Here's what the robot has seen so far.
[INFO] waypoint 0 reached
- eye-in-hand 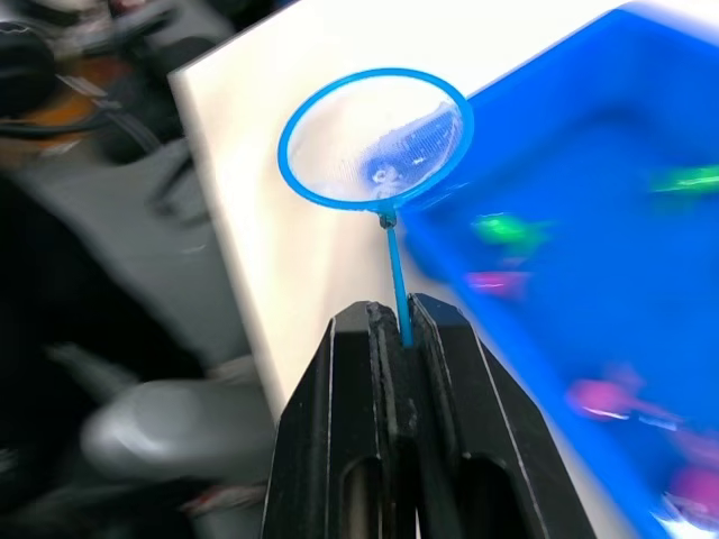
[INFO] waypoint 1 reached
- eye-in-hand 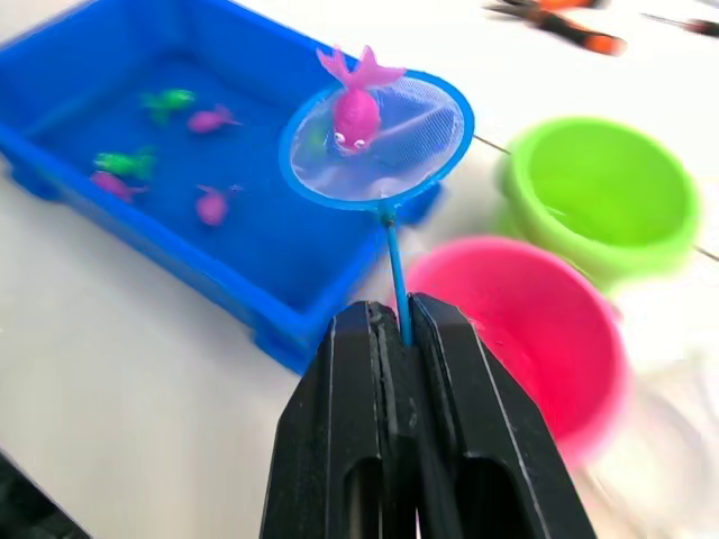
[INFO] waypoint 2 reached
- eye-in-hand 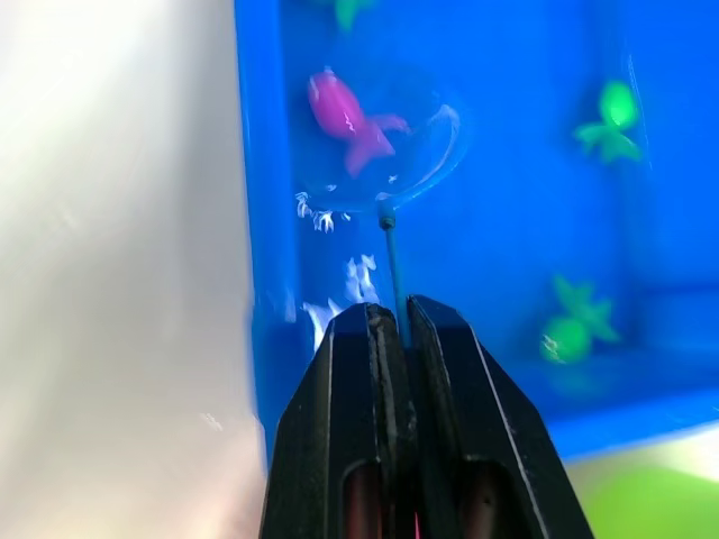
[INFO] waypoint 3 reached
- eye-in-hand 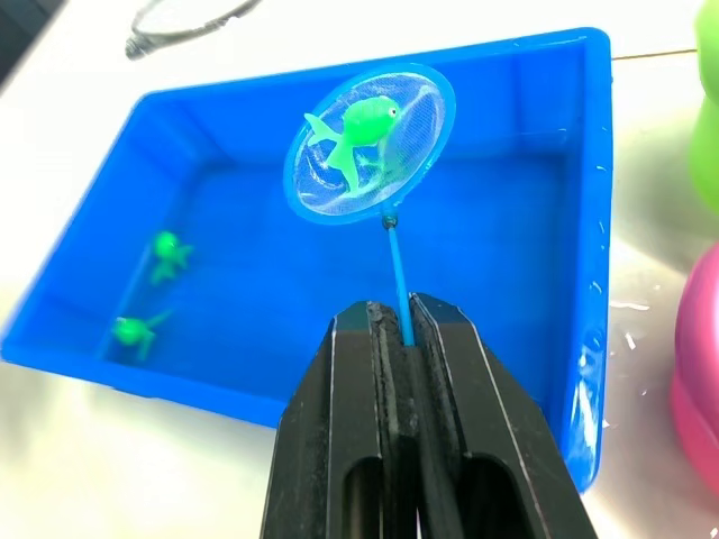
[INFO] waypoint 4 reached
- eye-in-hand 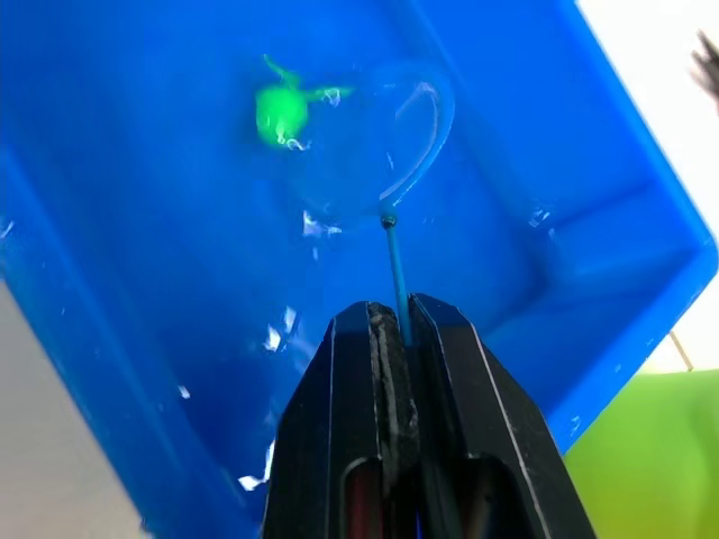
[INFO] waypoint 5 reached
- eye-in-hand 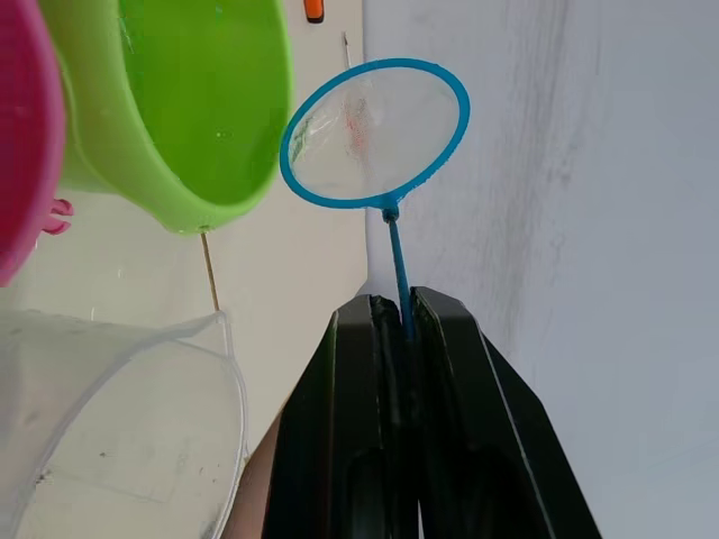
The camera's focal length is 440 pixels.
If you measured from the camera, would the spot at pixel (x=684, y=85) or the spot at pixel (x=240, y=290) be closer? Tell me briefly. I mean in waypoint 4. The spot at pixel (x=240, y=290), it seems.
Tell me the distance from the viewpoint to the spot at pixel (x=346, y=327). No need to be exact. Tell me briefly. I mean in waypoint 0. It's about 8cm away.
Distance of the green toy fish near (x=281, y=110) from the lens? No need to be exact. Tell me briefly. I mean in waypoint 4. The green toy fish near (x=281, y=110) sits about 16cm away.
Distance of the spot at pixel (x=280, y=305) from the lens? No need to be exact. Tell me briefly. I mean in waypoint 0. Its depth is about 33cm.
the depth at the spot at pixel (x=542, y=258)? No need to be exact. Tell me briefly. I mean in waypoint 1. That's 23cm.
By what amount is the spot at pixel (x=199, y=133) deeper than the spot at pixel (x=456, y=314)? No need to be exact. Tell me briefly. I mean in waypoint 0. Looks like 43cm.
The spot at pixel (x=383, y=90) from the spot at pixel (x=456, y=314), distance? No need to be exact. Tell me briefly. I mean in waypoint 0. Roughly 13cm.
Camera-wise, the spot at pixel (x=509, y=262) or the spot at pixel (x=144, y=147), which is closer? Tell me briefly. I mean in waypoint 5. Closer: the spot at pixel (x=144, y=147)
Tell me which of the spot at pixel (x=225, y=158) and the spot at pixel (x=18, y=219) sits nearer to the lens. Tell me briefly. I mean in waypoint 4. the spot at pixel (x=18, y=219)
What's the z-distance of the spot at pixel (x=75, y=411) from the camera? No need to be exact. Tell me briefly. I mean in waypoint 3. It's roughly 30cm from the lens.
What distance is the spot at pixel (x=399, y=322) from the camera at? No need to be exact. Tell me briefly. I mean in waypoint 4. Maybe 9cm.
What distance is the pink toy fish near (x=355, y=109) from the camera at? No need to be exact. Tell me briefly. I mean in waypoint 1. It's about 17cm away.
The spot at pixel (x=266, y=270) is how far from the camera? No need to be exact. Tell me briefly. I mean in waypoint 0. 36cm, roughly.
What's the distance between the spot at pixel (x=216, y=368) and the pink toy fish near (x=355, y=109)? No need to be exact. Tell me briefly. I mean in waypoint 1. Just about 18cm.
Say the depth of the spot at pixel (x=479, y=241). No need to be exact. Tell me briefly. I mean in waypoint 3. That's 24cm.
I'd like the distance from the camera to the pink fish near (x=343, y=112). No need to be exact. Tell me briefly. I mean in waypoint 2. Roughly 15cm.
